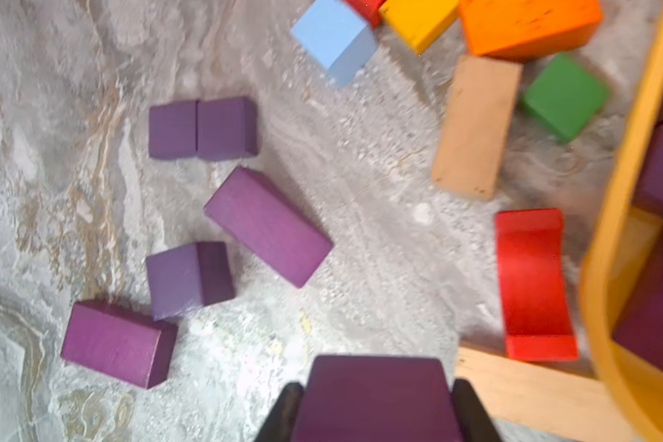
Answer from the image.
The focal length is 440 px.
[INFO] approx. length of the purple brick at (120, 344): 0.06 m
[INFO] farther of the purple brick at (120, 344) and the purple cube at (376, 436): the purple brick
[INFO] 3D distance between the purple cube at (376, 436) and the purple brick at (120, 344): 0.22 m
